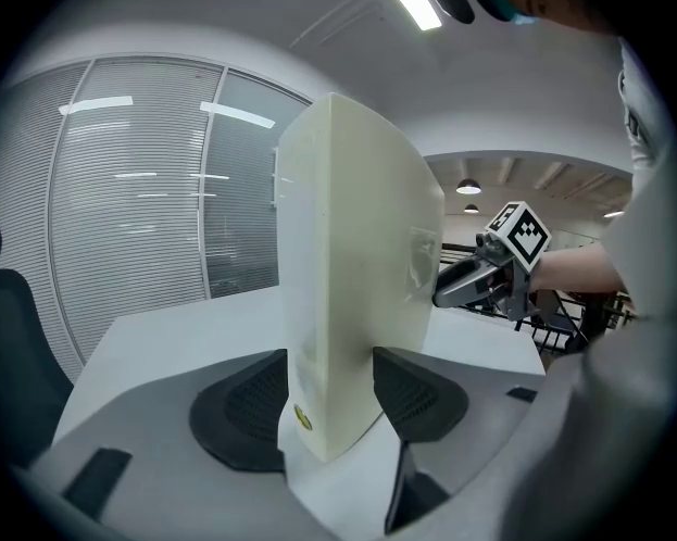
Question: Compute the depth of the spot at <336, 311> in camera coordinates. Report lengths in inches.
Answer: I'd estimate 3.4 inches.

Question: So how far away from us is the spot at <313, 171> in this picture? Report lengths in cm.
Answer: Roughly 7.4 centimetres.

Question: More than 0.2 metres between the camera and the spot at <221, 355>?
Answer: yes

